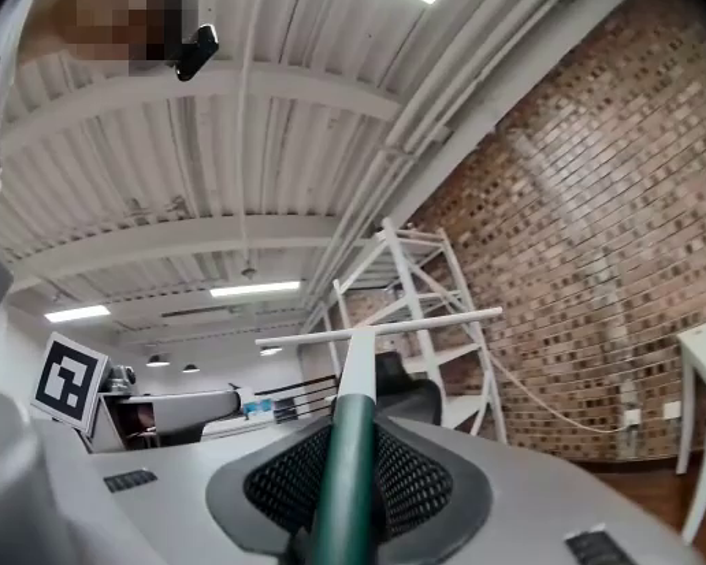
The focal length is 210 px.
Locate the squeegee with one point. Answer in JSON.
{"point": [357, 396]}
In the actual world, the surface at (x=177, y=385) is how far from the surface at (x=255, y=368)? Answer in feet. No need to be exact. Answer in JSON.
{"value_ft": 5}
